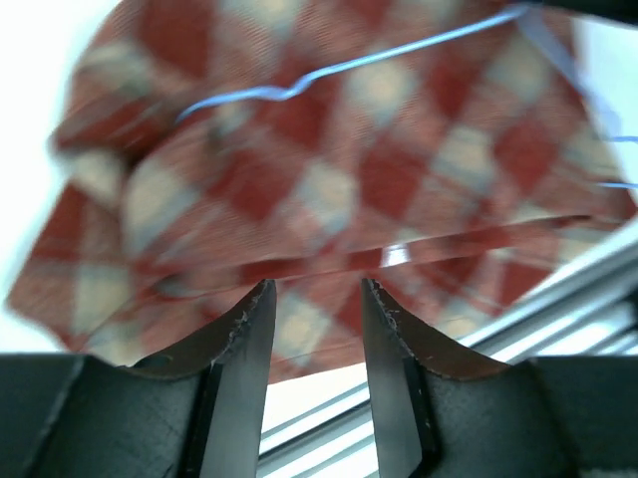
The surface at (95, 204) and the surface at (436, 254) are 25 centimetres apart.
The surface at (148, 194) appears at a camera distance of 22 centimetres.
In this photo, of the surface at (132, 327) and the surface at (393, 269), the more distant one is the surface at (393, 269).
Of the surface at (622, 197) and the surface at (366, 255), the one nearer the lens is the surface at (366, 255).
In this image, the depth of the surface at (95, 204) is roughly 25 centimetres.
